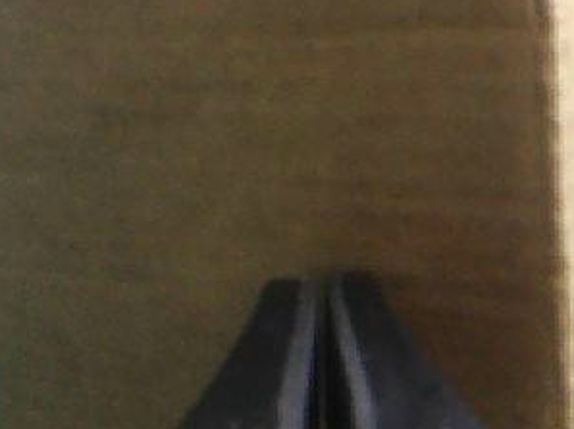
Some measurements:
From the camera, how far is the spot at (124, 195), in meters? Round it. 0.14 m
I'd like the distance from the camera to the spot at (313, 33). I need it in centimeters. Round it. 11 cm
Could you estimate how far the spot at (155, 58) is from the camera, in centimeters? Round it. 13 cm
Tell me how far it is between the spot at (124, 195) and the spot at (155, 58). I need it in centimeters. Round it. 2 cm
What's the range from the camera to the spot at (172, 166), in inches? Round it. 5 in
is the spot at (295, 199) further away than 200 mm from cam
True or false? false
